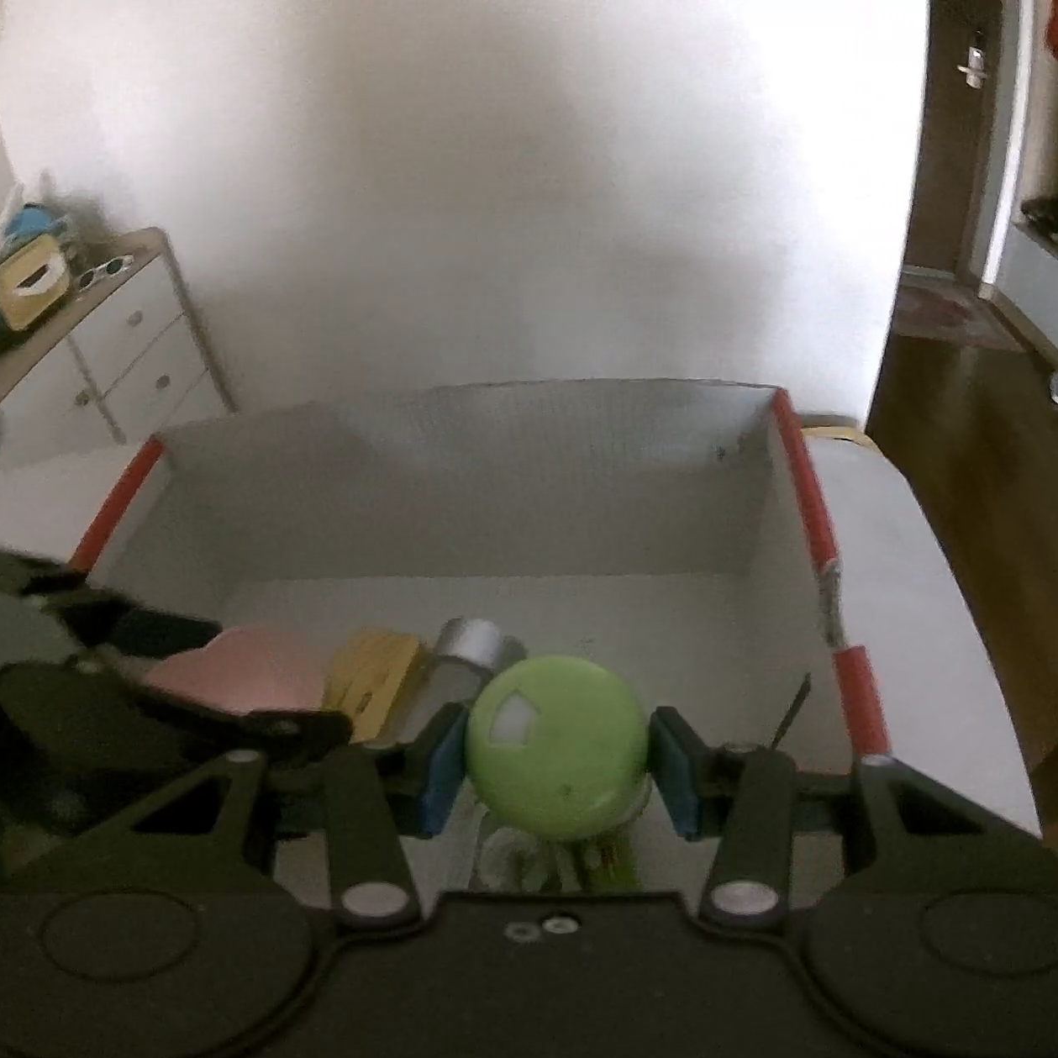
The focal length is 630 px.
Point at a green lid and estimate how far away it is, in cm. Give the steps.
Location: (559, 737)
Edges: (549, 839), (564, 656)
Span in the image = sqrt((564 - 549)^2 + (839 - 656)^2) = 184 px
Real span: about 4.0 cm
Distance from the camera = focal length * real span / span in the image = 630 * 4.0 / 184 = 13.7 cm
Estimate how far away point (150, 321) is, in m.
0.872
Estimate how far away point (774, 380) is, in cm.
108.8
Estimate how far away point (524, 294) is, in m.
0.995
